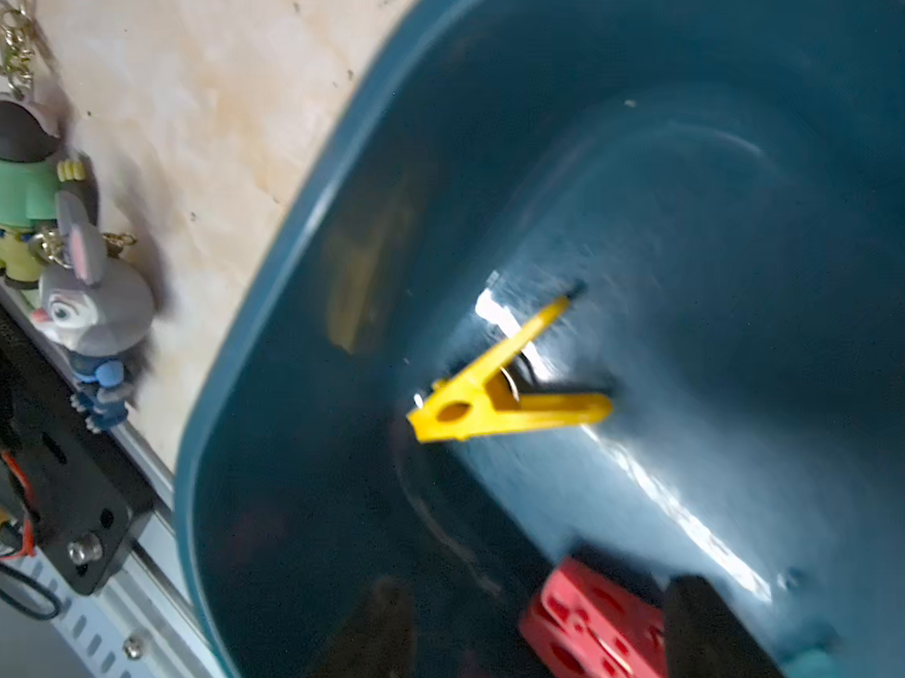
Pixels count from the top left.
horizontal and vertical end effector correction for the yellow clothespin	16 millimetres left, 9 millimetres up
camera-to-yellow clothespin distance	137 millimetres
